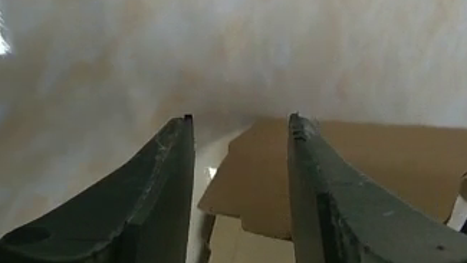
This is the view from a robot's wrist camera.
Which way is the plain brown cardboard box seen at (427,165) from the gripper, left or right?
Right.

